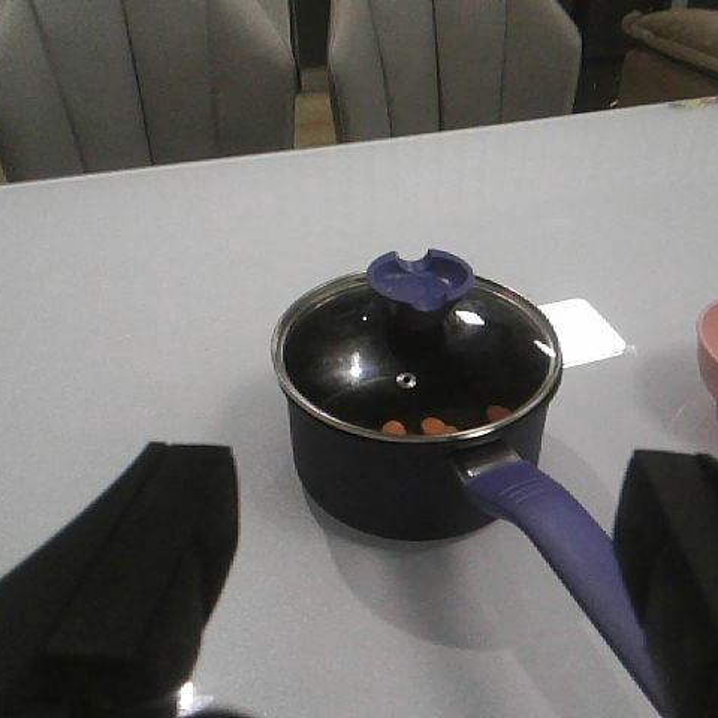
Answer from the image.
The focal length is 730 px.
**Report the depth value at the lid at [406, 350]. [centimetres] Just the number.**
41.5

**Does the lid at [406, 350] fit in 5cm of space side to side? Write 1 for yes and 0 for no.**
0

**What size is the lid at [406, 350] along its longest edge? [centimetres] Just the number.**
16.5

